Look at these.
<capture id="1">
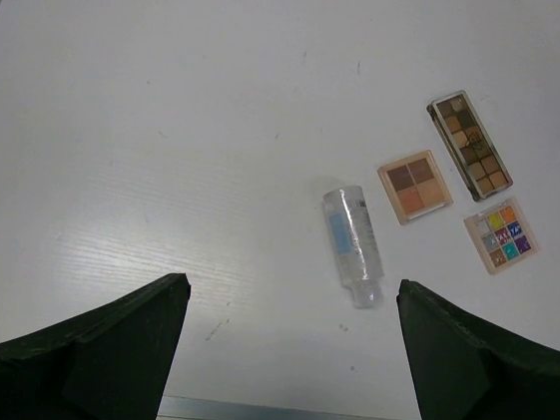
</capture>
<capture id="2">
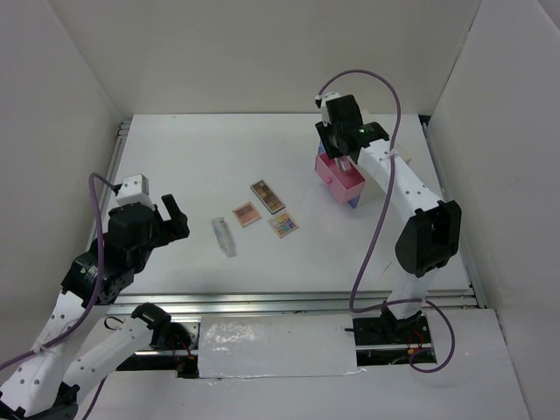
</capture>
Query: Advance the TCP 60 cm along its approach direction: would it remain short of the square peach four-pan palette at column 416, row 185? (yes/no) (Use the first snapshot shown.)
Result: No
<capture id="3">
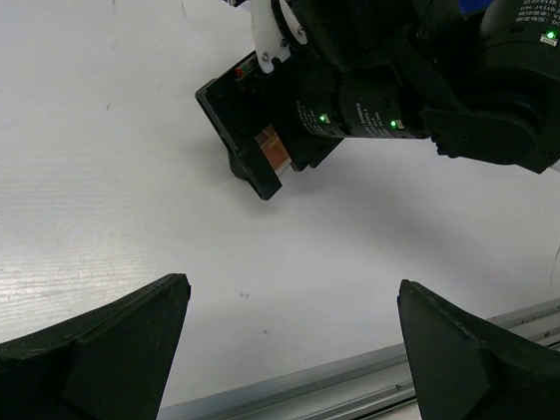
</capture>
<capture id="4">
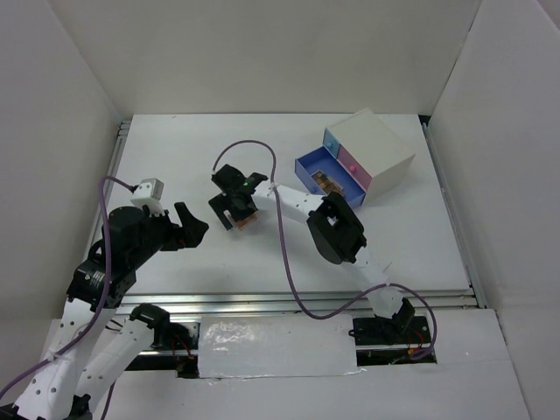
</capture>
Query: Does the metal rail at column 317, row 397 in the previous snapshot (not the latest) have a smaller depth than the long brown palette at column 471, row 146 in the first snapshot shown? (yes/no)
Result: Yes
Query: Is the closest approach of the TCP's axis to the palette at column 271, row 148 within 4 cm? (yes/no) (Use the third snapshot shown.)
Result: No
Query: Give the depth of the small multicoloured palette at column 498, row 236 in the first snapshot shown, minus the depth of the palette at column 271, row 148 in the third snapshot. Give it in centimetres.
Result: 13.9 cm
